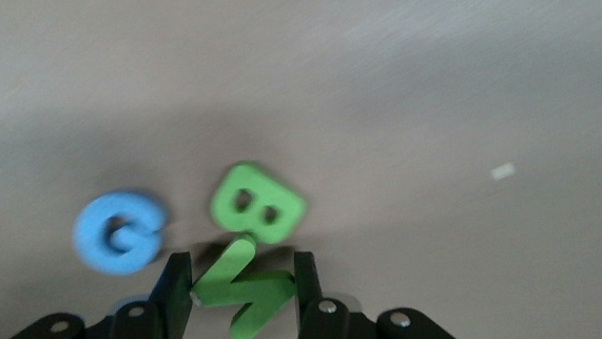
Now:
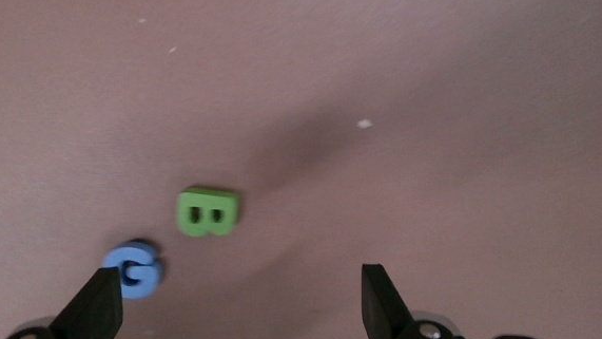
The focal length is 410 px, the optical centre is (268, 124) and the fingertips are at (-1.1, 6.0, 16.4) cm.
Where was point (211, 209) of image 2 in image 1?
[266, 205]
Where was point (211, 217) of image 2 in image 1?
[262, 214]
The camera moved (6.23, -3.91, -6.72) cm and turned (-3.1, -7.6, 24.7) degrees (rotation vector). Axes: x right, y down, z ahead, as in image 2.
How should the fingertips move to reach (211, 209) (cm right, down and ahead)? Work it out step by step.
Same point in image 1: (266, 205)
Lens distortion: small
With the camera's turn undone = (266, 205) rotated by (3.1, 7.6, -24.7) degrees = (348, 166)
Shift in x = 348 − 211 = 137 px
Pixels from centre = 348 − 268 = 80 px
Depth = (focal length × move right − pixels from centre × move ahead) / shift = (410 × 6.23 − 80 × (-6.72)) / 137 = (2554.3 − (-537.6)) / 137 = 3091.9 / 137 = 22.6 cm
Right of the camera = (x − centre x) × depth / focal length = (211 − 268) × 22.6 / 410 = -3.1 cm
Down from the camera = (y − centre y) × depth / focal length = (209 − 124) × 22.6 / 410 = 4.7 cm
Offset = (right, down, depth) − fingertips = (-3.1, 4.7, 22.6) − (-1.1, 6.0, 16.4) = (-2.0, -1.3, 6.2) cm
Would closing now pinch that exact spot? no
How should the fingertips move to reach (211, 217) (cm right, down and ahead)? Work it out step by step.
Same point in image 1: (262, 214)
Lens distortion: small
With the camera's turn undone = (262, 214) rotated by (3.1, 7.6, -24.7) degrees = (348, 175)
Shift in x = 348 − 211 = 137 px
Pixels from centre = 348 − 268 = 80 px
Depth = (focal length × move right − pixels from centre × move ahead) / shift = (410 × 6.23 − 80 × (-6.72)) / 137 = (2554.3 − (-537.6)) / 137 = 3091.9 / 137 = 22.6 cm
Right of the camera = (x − centre x) × depth / focal length = (211 − 268) × 22.6 / 410 = -3.1 cm
Down from the camera = (y − centre y) × depth / focal length = (217 − 124) × 22.6 / 410 = 5.1 cm
Offset = (right, down, depth) − fingertips = (-3.1, 5.1, 22.6) − (-1.1, 6.0, 16.4) = (-2.0, -0.9, 6.2) cm
Would closing now pinch that exact spot? no
